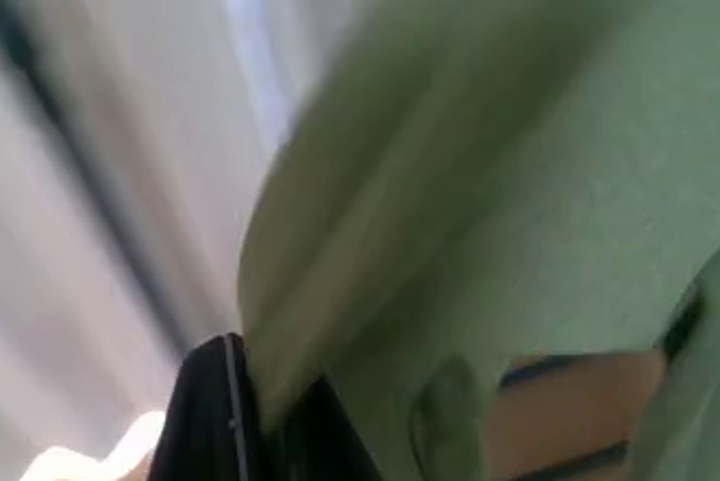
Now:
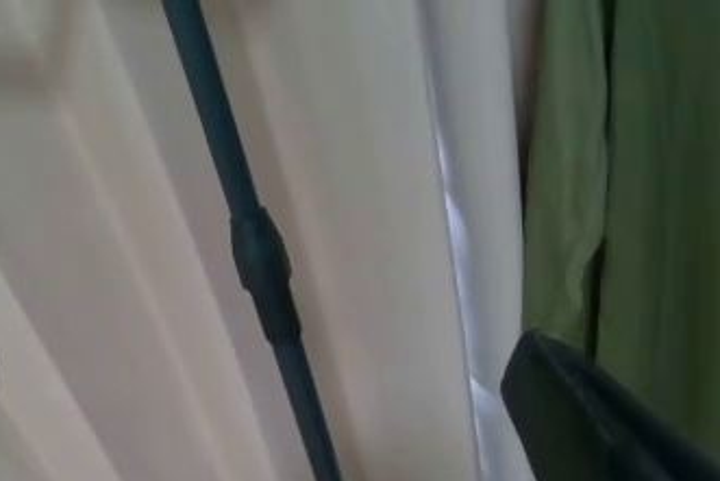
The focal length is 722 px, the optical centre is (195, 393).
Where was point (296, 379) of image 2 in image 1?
[78, 159]
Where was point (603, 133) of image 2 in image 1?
out of view
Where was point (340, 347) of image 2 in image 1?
[152, 127]
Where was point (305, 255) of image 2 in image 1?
[100, 29]
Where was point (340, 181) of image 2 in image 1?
out of view
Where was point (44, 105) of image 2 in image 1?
out of view
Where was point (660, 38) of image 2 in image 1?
out of view
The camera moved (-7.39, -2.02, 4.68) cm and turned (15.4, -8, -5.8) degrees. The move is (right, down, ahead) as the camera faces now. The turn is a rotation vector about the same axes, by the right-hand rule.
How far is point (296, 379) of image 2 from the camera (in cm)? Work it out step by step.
Same point in image 1: (78, 159)
Lens distortion: small
Without the rotation = (78, 159) rotated by (-15.4, 8, 5.8) degrees = (197, 357)
Shift in x = 197 - 296 = -99 px
Pixels from centre = 197 - 195 = 2 px
Depth = (focal length * move right - pixels from centre * move ahead) / shift = (722 * (-7.39) - 2 * 4.68) / (-99) = (-5335.58 - 9.36) / (-99) = -5344.94 / (-99) = 54.0 cm
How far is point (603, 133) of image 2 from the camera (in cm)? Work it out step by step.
Same point in image 1: out of view, so can't triangulate
Estimated depth: about 55.0 cm
